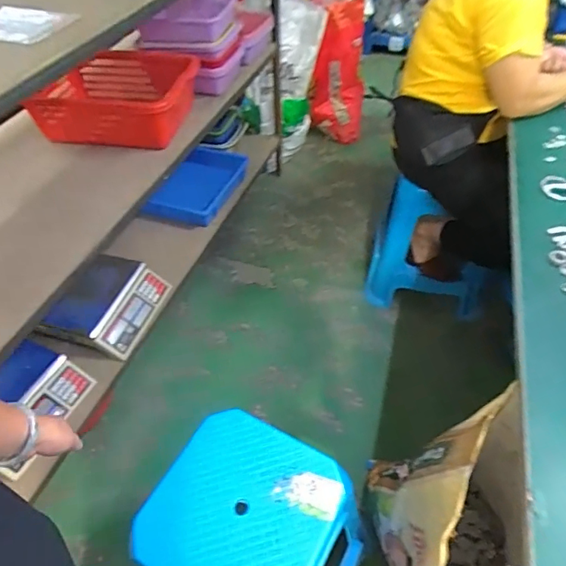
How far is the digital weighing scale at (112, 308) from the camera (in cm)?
134.4
